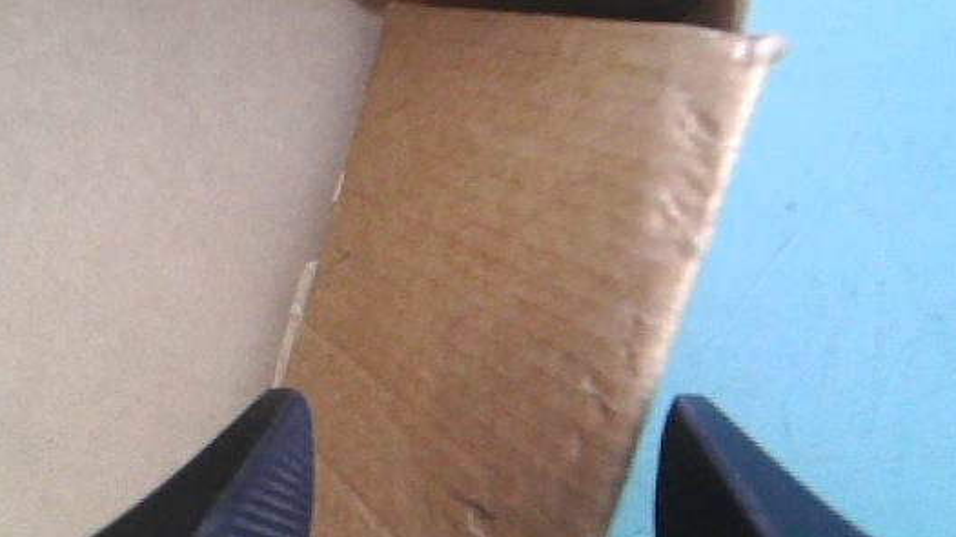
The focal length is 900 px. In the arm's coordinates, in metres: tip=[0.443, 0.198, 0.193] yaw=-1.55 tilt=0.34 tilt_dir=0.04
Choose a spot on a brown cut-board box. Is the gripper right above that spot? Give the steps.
Brown cut-board box: pixel (173, 42)
Spot straight below the gripper: (486, 424)
Error right in the image ≈ -0.076 m
Error up in the image ≈ 0.072 m
Image right, in the arm's axes = (cos(yaw), sin(yaw)) = (cos(-1.55), sin(-1.55)) = (0.021, -1.000)
Image up, in the arm's axes = (-sin(yaw), cos(yaw)) = (1.000, 0.021)
Move = error right · image right + error up · image up = -0.076 · (0.021, -1.000) + 0.072 · (1.000, 0.021) = (0.070, 0.078) m
Target = tip + move = (0.443, 0.198) + (0.070, 0.078) = (0.513, 0.276) m
Length of the move = √(0.070² + 0.078²) = 0.105 m
Lined up (within 0.02 m)? 0.105 ≥ 0.02, so no
